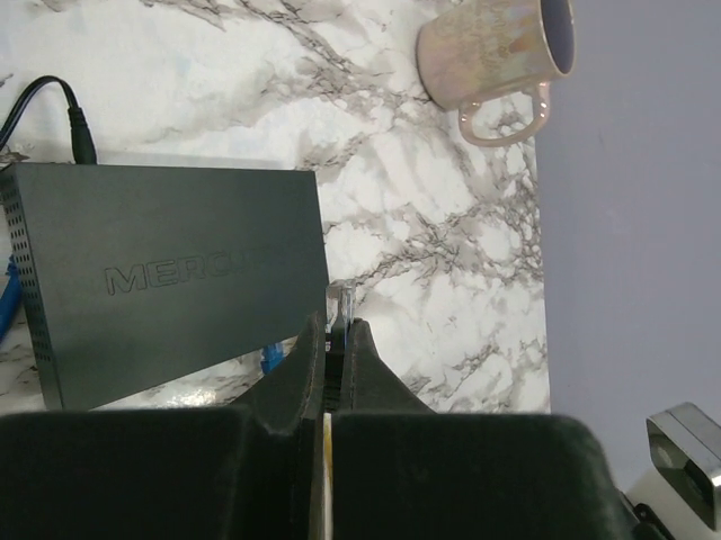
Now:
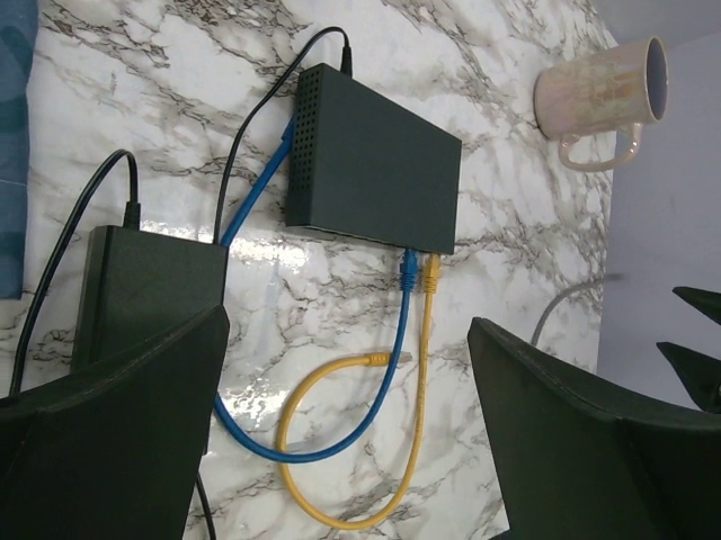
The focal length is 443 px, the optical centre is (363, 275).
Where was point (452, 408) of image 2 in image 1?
hidden
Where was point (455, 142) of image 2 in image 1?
[303, 176]
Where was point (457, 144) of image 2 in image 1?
[308, 177]
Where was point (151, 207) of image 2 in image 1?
out of view
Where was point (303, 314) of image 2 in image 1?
hidden
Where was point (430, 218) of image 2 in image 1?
[287, 296]
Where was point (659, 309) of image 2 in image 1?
[602, 261]
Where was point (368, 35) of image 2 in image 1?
[132, 61]
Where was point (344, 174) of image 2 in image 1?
[113, 314]
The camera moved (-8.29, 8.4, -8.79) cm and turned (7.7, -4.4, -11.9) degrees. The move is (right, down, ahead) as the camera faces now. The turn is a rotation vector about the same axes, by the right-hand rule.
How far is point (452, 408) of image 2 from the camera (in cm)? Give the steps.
In image 1: hidden, so can't triangulate
Depth by eye ≈ 42.2 cm
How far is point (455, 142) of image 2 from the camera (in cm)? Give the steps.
In image 1: (303, 176)
Lens distortion: small
Corrected for the turn = (303, 176) rotated by (-7.7, 4.4, 11.9) degrees = (353, 231)
Shift in x = 353 − 455 = -102 px
Pixels from centre = 353 − 363 = -10 px
Depth = (focal length × move right − pixels from centre × move ahead) / shift = (443 × (-8.29) − (-10) × (-8.79)) / (-102) = (-3672.47 − 87.9) / (-102) = -3760.37 / (-102) = 36.9 cm
